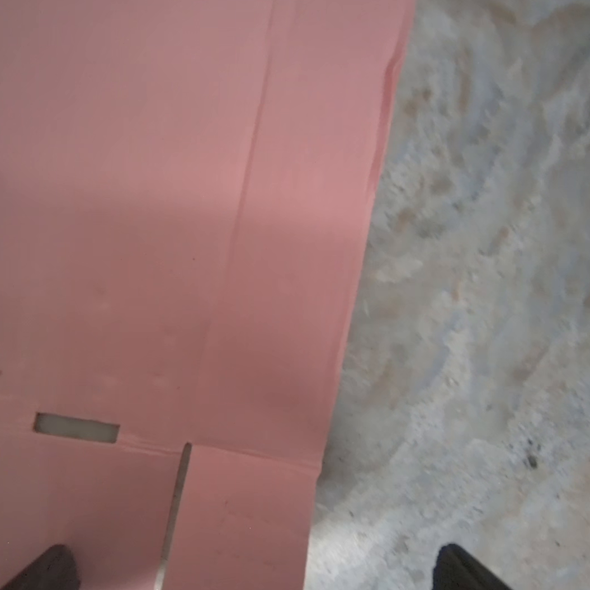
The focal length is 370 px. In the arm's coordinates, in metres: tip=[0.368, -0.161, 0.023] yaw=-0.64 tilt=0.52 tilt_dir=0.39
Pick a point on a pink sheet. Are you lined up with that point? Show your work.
Pink sheet: at (53, 193)
Going straight down, the gripper lands at: (233, 531)
Gap right in the picture ≈ -0.046 m
Gap up in the picture ≈ 0.088 m
Picture right, in the arm's axes = (cos(yaw), sin(yaw)) = (cos(-0.64), sin(-0.64)) = (0.802, -0.597)
Picture up, in the arm's axes = (-sin(yaw), cos(yaw)) = (0.597, 0.802)
Move = gap right · picture right + gap up · picture up = -0.046 · (0.802, -0.597) + 0.088 · (0.597, 0.802) = (0.016, 0.098) m
Target = tip + move = (0.368, -0.161) + (0.016, 0.098) = (0.384, -0.063) m
Length of the move = √(0.016² + 0.098²) = 0.099 m
Lined up (within 0.02 m)? 0.099 ≥ 0.02, so no
